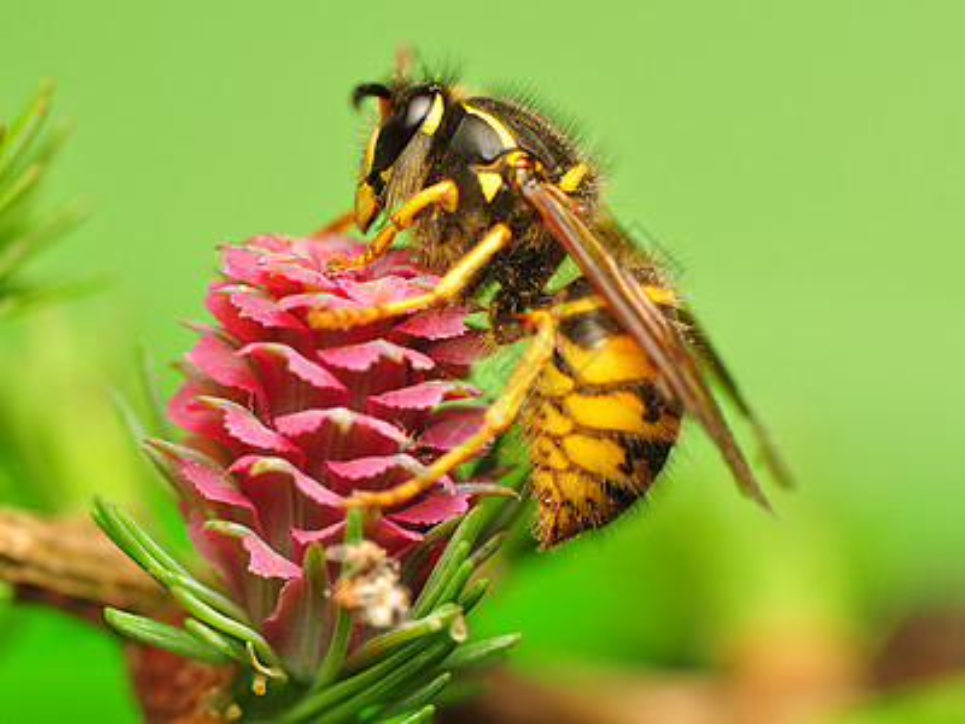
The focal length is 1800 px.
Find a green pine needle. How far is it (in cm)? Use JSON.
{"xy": [162, 635], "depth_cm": 4.1}
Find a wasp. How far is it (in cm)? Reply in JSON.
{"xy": [572, 329], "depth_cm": 5.2}
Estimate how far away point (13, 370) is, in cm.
5.9
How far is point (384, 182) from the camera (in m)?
0.054
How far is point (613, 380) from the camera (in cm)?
5.1
